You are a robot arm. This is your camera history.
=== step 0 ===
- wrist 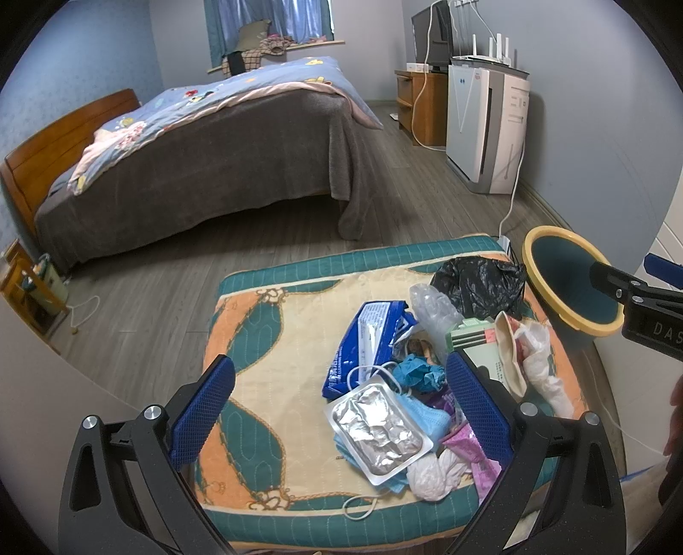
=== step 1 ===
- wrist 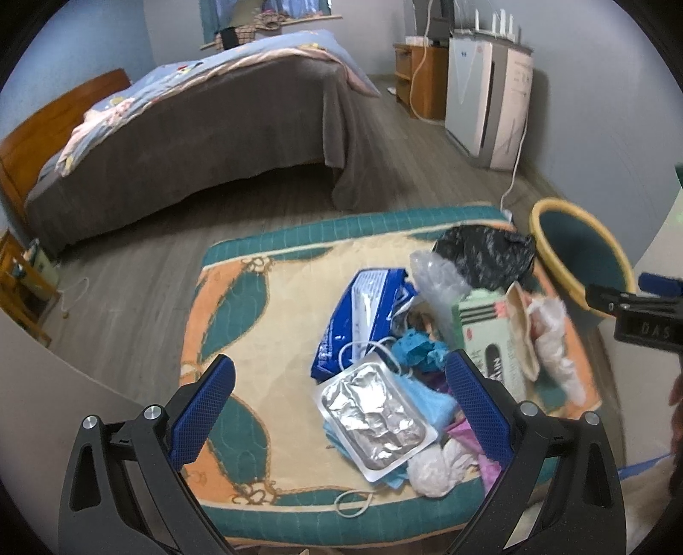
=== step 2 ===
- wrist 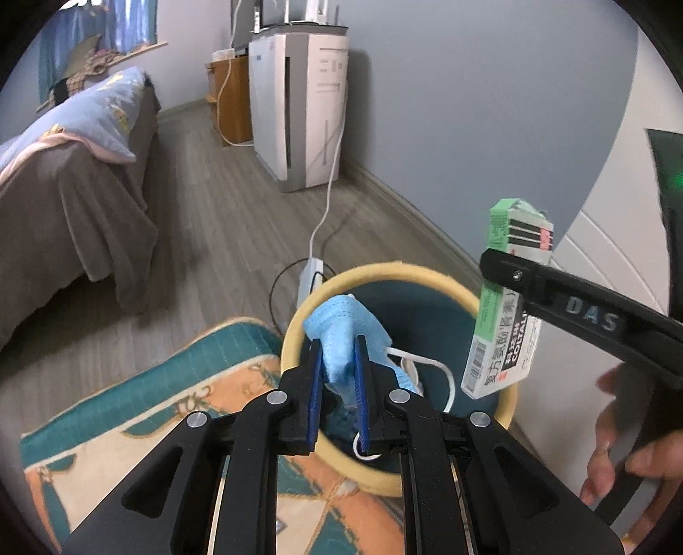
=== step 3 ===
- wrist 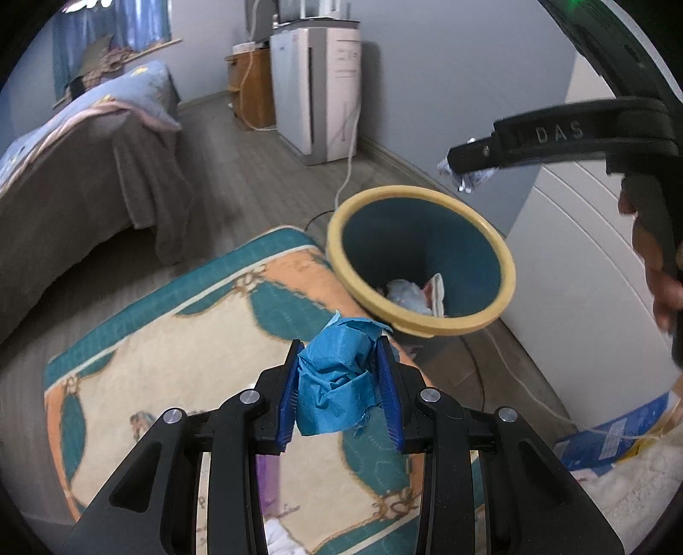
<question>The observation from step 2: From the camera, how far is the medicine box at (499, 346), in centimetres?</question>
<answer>~14.3 centimetres</answer>
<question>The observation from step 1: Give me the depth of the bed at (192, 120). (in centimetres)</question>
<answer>~58.7 centimetres</answer>
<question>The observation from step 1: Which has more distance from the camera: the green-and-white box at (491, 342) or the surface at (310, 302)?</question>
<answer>The surface at (310, 302)</answer>
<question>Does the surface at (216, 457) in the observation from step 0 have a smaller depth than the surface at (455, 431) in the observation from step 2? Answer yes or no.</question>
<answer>No</answer>
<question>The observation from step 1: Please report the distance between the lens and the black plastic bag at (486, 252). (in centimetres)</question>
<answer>~29.7 centimetres</answer>
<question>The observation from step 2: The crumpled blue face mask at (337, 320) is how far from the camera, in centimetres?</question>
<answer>~11.8 centimetres</answer>
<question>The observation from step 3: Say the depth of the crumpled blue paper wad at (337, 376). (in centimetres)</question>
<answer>~9.9 centimetres</answer>
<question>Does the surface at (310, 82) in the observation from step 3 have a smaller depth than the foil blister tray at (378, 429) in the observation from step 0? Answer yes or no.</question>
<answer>No</answer>
